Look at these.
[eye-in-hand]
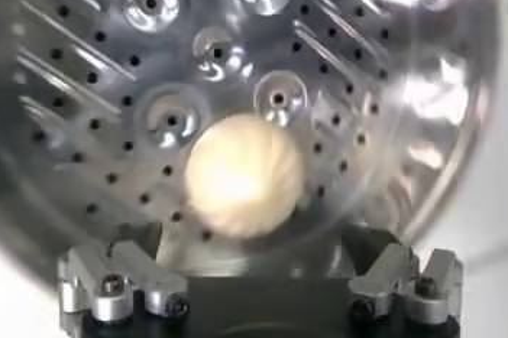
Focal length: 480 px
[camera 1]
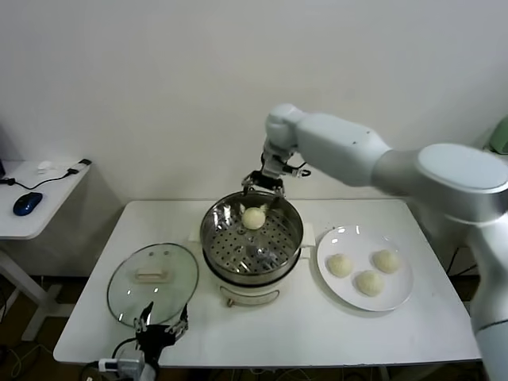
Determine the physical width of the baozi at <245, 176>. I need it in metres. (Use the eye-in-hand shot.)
roughly 0.077 m
